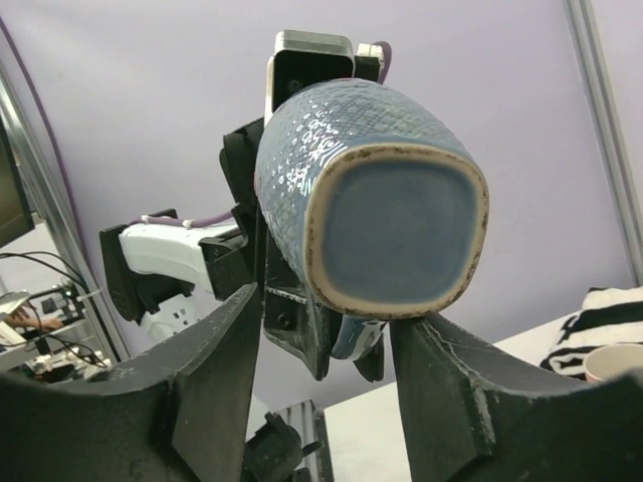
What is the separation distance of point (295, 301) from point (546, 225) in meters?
0.789

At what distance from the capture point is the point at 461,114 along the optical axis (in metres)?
0.811

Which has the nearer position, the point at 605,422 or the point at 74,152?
the point at 605,422

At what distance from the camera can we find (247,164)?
309 mm

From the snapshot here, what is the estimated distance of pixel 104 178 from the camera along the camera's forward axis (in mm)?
785

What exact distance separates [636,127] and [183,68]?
82.0 cm

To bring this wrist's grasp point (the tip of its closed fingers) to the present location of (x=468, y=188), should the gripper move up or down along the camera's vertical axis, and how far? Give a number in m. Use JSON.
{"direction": "up", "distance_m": 0.029}

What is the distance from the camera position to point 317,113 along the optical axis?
0.383 ft

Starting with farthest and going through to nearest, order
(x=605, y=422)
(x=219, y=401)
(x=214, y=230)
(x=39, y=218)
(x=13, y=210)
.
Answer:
1. (x=39, y=218)
2. (x=13, y=210)
3. (x=214, y=230)
4. (x=219, y=401)
5. (x=605, y=422)

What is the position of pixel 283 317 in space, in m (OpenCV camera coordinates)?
(-0.019, 0.038, 0.217)

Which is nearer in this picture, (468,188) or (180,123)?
(468,188)

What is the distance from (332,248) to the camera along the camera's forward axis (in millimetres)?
96

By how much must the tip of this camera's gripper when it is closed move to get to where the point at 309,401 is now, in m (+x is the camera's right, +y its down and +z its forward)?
(-0.023, 0.300, 0.708)

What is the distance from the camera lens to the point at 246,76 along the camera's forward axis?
77.6 cm

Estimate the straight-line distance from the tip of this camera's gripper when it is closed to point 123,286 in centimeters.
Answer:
43.6

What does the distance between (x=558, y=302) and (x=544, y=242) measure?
0.430ft

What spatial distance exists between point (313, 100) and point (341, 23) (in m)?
0.735

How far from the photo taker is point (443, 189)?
9.4cm

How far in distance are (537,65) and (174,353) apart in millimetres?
915

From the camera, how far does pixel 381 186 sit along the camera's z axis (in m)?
0.092

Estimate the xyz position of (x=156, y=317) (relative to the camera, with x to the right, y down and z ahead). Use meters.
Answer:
(-0.199, 0.093, 0.526)

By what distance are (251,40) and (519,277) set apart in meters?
0.681

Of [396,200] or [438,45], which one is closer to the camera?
[396,200]

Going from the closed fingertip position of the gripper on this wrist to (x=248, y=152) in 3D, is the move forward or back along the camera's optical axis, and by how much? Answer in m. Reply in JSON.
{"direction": "forward", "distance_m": 0.154}

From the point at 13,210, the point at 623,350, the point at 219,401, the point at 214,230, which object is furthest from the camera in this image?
the point at 13,210

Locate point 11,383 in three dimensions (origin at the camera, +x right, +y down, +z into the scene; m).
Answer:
(-0.027, 0.012, 0.038)

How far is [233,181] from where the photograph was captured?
0.341m
